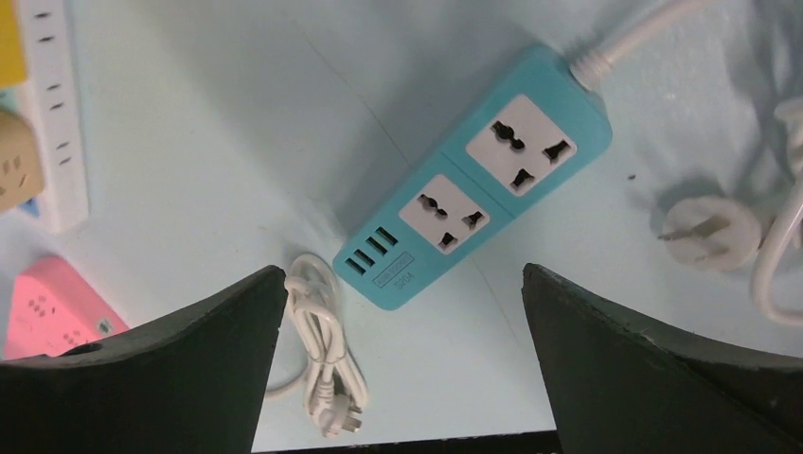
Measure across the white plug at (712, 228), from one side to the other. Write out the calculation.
Real span ≈ 3.2 cm
Edge pixels: (700, 269), (723, 198)
Span in the image = sqrt((723 - 700)^2 + (269 - 198)^2) = 75 px
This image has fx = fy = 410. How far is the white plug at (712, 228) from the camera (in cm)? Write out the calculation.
Distance from the camera = focal length * real span / span in the image = 410 * 3.2 / 75 = 17.5 cm
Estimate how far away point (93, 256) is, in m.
0.355
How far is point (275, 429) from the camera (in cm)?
43.9
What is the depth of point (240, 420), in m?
0.109
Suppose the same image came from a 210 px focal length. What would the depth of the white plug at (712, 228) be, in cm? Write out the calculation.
Distance from the camera = focal length * real span / span in the image = 210 * 3.2 / 75 = 9.0 cm
